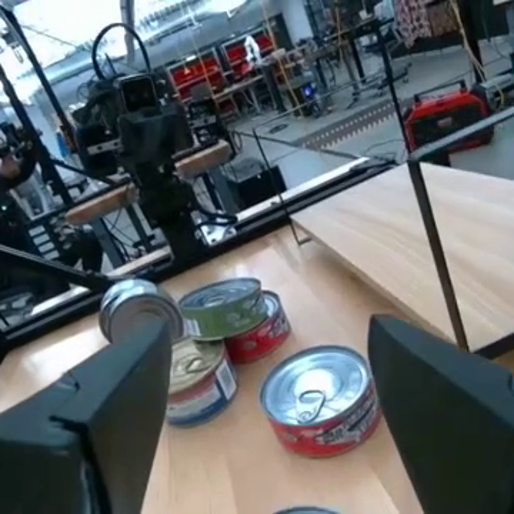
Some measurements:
The red-sided tin at column 250, row 344: nearer than 20 cm to the end effector's fingertips? No
